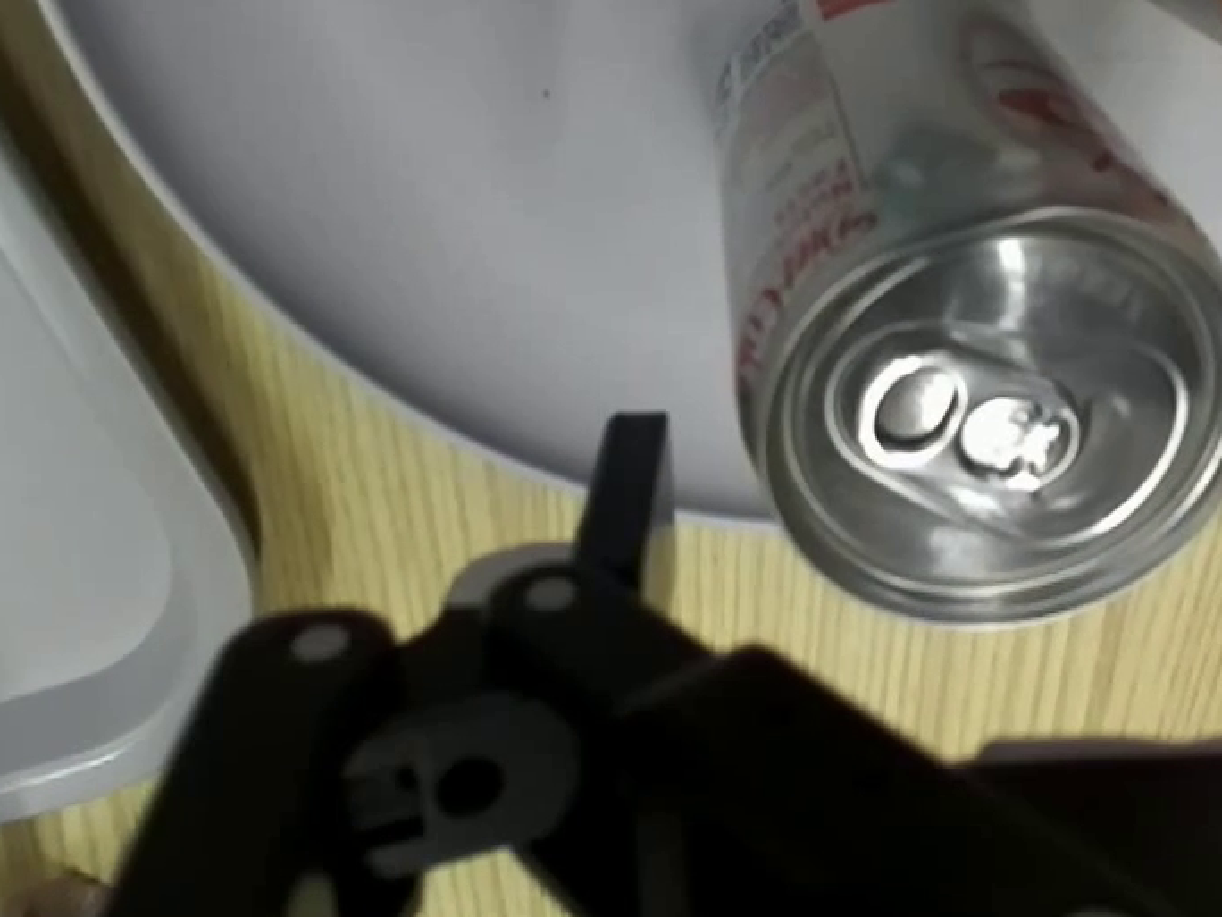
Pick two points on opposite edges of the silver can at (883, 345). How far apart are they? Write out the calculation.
True size ~ 5.2 cm
Endpoints: (749, 452), (1126, 154)
Size in the image = sqrt((1126 - 749)**2 + (452 - 154)**2) = 481 px
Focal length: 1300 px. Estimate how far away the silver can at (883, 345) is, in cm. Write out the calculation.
Distance = focal length * true size / size in the image = 1300 * 5.2 / 481 = 14.1 cm
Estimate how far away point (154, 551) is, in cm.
26.2
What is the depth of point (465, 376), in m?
0.242
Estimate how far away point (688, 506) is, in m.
0.253
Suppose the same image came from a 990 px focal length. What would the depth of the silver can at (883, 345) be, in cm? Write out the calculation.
Distance = focal length * true size / size in the image = 990 * 5.2 / 481 = 10.7 cm
